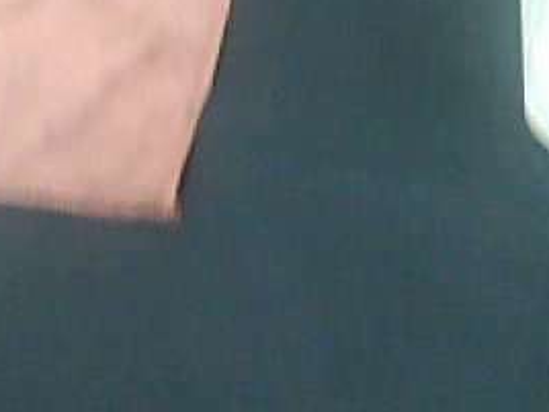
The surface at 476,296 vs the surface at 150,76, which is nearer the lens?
the surface at 476,296
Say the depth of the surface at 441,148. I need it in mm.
~496 millimeters
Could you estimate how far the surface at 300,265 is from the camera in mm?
~456 millimeters
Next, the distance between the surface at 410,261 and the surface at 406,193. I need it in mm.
~36 millimeters
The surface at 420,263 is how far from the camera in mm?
~458 millimeters
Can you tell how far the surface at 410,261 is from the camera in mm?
~459 millimeters
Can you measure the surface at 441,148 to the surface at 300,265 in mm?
~96 millimeters
